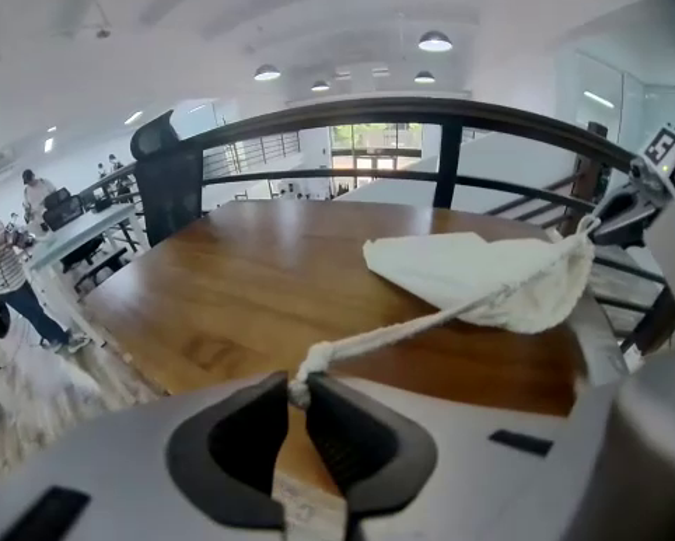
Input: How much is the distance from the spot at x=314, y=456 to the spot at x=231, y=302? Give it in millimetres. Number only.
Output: 228
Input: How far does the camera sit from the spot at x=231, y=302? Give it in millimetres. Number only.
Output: 285
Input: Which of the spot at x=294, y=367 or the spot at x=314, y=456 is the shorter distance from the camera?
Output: spot at x=314, y=456
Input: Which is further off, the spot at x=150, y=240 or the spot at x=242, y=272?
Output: spot at x=150, y=240
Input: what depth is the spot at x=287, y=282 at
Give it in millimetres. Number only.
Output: 322
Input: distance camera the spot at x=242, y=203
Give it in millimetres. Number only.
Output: 647
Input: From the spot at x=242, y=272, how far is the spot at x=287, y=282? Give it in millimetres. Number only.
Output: 91
